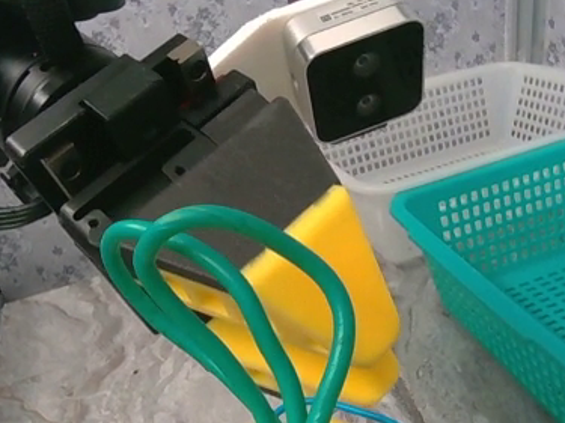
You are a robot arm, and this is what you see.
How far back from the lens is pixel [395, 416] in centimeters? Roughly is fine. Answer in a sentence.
The camera sees pixel [395, 416] at a depth of 42 centimetres.
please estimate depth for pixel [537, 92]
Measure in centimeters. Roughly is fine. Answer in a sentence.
The camera's distance to pixel [537, 92] comes out to 74 centimetres.
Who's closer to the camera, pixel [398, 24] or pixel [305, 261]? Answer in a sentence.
In the comparison between pixel [398, 24] and pixel [305, 261], the closer to the camera is pixel [305, 261].
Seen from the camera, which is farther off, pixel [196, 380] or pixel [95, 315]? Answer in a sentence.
Between pixel [95, 315] and pixel [196, 380], the one that lies farther from the camera is pixel [95, 315].
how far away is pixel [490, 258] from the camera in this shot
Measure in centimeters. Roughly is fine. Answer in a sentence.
In camera coordinates, pixel [490, 258] has a depth of 53 centimetres.
